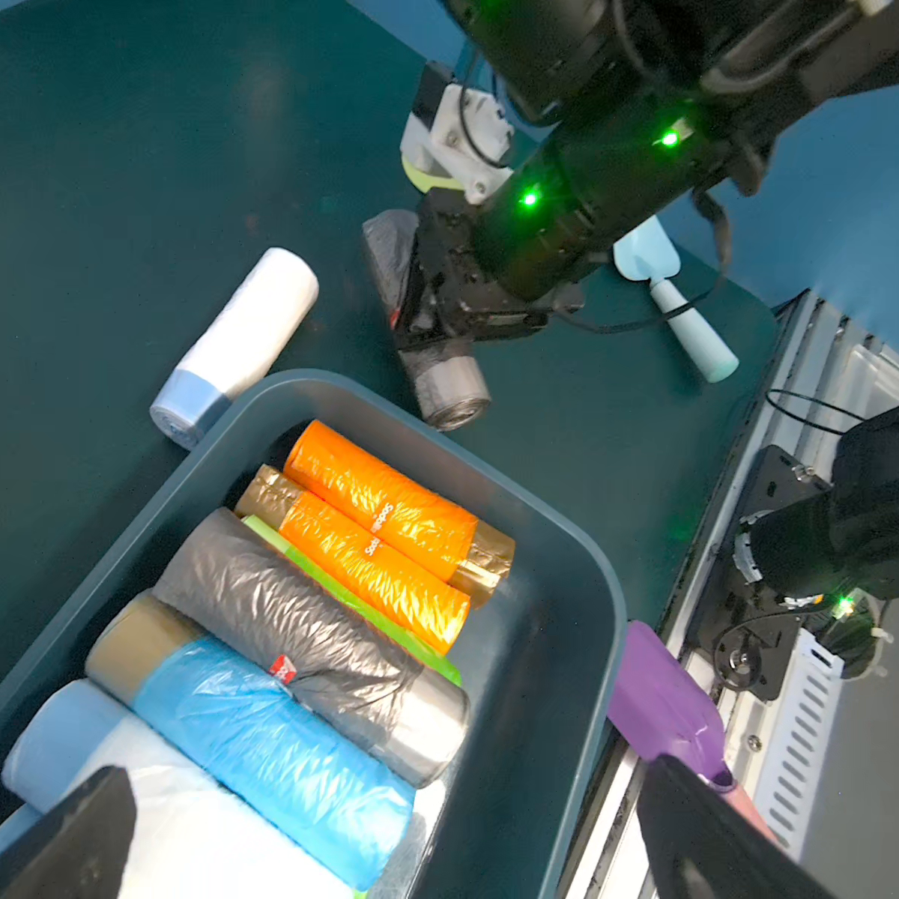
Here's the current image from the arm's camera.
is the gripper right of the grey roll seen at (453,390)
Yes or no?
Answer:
no
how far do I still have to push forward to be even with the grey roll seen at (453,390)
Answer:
25.7 cm
